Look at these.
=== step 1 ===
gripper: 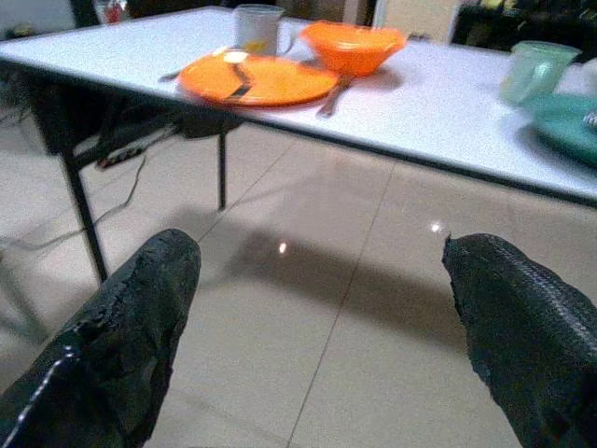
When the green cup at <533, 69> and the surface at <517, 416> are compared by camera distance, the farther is the green cup at <533, 69>.
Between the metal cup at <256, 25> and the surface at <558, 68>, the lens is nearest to the surface at <558, 68>.
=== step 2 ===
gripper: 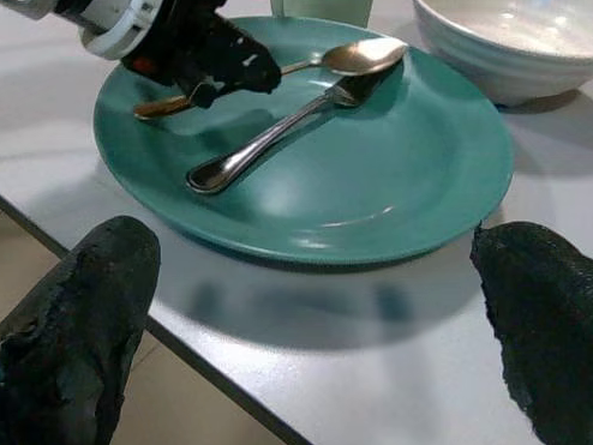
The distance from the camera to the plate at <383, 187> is 11 inches.
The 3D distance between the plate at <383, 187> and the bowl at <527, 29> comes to 9 inches.
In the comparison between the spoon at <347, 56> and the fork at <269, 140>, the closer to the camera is the fork.
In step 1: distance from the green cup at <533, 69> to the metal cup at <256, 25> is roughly 17 inches
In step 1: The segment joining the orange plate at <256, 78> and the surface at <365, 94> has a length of 6 inches.
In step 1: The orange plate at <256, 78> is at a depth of 22 inches.
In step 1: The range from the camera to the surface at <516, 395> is 3 inches.
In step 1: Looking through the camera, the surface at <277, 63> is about 24 inches away.
